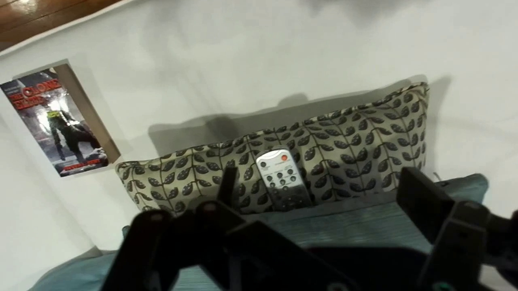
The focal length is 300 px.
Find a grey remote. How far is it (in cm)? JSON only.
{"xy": [279, 171], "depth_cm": 37.3}
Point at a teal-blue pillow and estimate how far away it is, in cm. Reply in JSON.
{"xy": [343, 228], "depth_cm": 30.0}
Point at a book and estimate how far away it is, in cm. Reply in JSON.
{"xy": [60, 125], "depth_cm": 47.6}
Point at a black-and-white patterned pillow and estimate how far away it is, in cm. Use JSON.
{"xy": [355, 161], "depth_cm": 39.8}
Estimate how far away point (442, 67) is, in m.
0.467
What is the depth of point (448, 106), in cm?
49.5
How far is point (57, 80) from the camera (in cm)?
45.0
